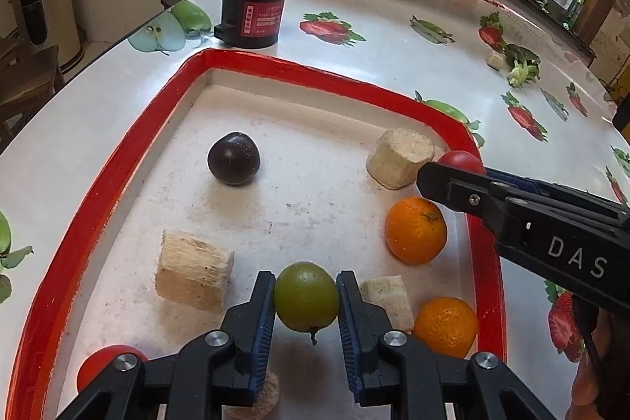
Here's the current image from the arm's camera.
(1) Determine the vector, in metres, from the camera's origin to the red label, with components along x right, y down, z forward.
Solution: (-0.044, -0.160, 0.229)
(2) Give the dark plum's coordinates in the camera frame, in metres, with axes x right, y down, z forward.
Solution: (-0.036, -0.022, 0.153)
